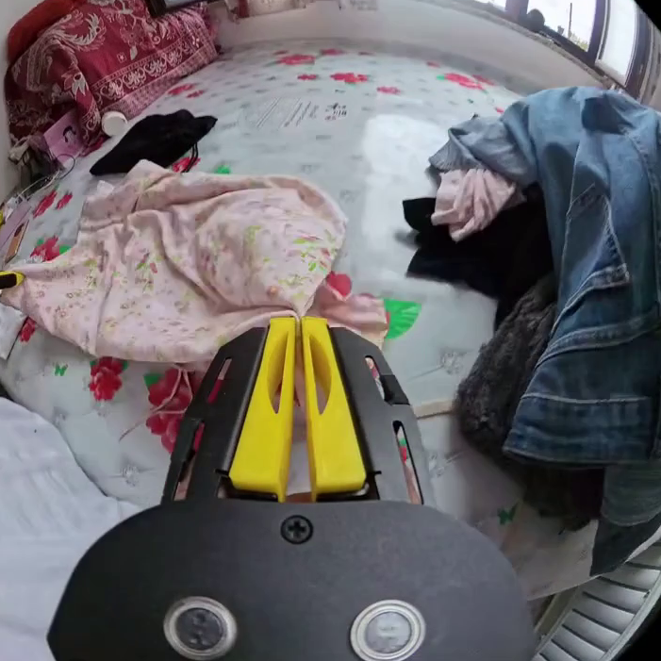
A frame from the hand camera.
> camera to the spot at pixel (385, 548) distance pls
Depth: 1.7 inches.
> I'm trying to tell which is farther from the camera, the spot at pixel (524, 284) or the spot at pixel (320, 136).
the spot at pixel (320, 136)
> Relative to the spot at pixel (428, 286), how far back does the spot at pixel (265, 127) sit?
Approximately 7.1 inches.
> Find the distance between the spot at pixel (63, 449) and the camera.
Its depth is about 9.9 inches.
